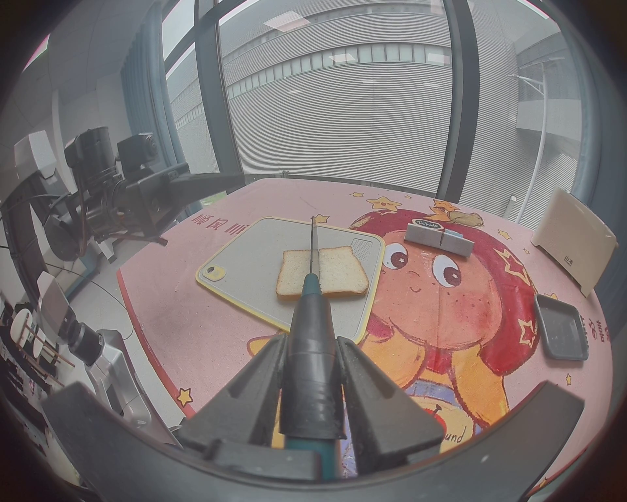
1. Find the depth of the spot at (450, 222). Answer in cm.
The depth is 30.6 cm.
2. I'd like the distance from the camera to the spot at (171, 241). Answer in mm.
I'd say 337 mm.
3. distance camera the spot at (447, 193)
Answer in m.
About 0.569 m from the camera.
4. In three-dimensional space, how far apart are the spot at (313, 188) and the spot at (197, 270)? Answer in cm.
Close to 38.3 cm.
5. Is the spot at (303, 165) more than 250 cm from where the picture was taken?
no
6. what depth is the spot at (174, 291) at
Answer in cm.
Roughly 21.8 cm.
